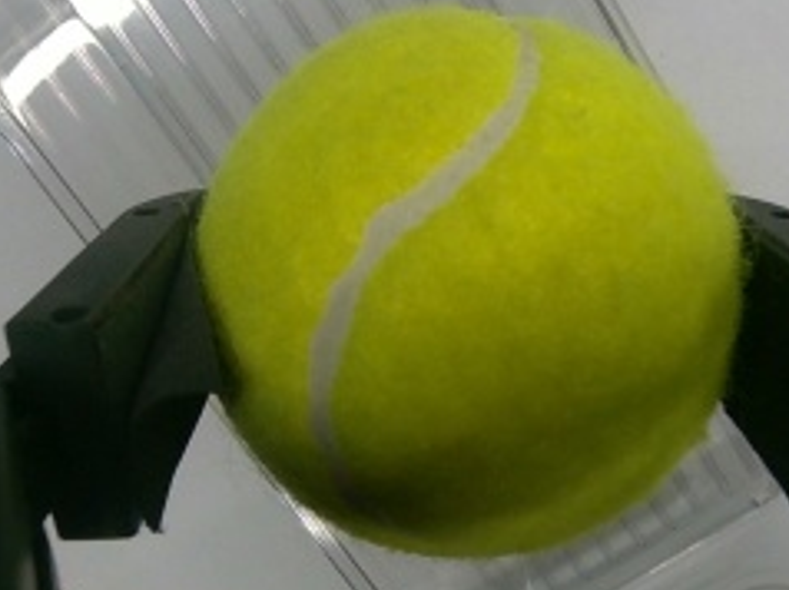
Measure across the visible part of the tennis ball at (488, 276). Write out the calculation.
Real size ≈ 5.4 cm
Opposite edges: (218, 326), (737, 232)
Apparent size = √((737 - 218)² + (326 - 232)²) = 527 px
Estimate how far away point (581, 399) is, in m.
0.06
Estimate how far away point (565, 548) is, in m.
0.22
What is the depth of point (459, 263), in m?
0.06
